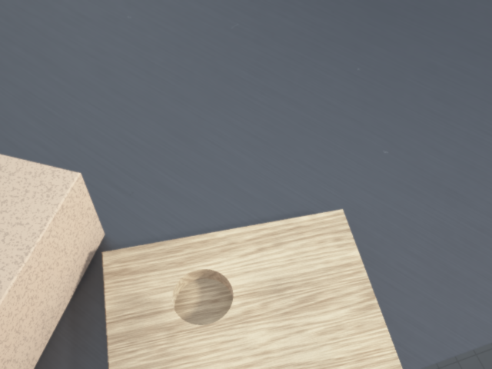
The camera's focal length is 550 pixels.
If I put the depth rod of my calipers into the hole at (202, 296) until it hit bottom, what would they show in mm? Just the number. 13
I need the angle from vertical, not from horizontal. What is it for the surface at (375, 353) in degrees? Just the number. 90
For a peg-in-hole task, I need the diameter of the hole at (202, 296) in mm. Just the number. 36
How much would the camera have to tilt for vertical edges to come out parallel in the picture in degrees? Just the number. 53
